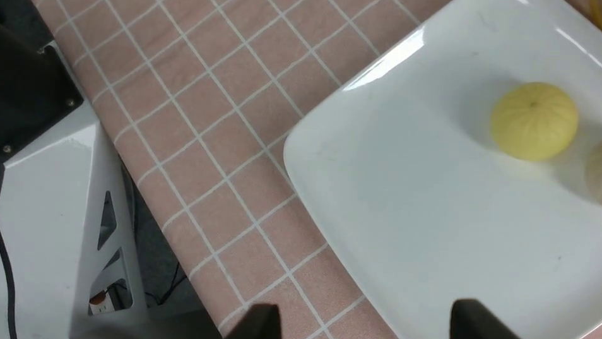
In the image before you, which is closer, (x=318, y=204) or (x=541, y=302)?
(x=541, y=302)

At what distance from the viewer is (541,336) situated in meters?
0.348

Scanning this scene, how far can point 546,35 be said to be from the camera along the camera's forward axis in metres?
0.418

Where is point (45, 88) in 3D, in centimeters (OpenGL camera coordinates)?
(-22.2, 7.0, -52.3)

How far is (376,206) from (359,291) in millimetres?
64

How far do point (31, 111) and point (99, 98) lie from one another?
57 mm

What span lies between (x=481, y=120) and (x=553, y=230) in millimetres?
95

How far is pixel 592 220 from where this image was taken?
14.51 inches

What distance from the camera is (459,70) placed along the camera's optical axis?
1.429 ft

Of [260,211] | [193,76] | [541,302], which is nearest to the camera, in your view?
[541,302]

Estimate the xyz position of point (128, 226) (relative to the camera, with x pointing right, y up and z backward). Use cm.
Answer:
(-18.3, -6.1, -62.2)

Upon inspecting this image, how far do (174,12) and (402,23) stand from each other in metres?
0.215

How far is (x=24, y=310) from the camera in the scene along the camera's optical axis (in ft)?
1.979

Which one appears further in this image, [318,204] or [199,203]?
[199,203]

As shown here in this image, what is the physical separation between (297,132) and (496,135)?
0.483ft

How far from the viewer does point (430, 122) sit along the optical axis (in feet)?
1.410

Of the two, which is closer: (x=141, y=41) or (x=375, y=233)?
(x=375, y=233)

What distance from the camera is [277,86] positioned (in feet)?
1.599

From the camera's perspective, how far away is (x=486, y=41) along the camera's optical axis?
17.13 inches

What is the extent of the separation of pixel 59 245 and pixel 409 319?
0.368 metres

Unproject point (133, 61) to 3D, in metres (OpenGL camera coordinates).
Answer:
(-0.153, 0.099, -0.545)

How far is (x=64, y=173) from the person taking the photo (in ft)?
1.828

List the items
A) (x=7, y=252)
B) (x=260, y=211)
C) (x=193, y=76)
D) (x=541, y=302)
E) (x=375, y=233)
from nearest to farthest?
1. (x=541, y=302)
2. (x=375, y=233)
3. (x=260, y=211)
4. (x=193, y=76)
5. (x=7, y=252)
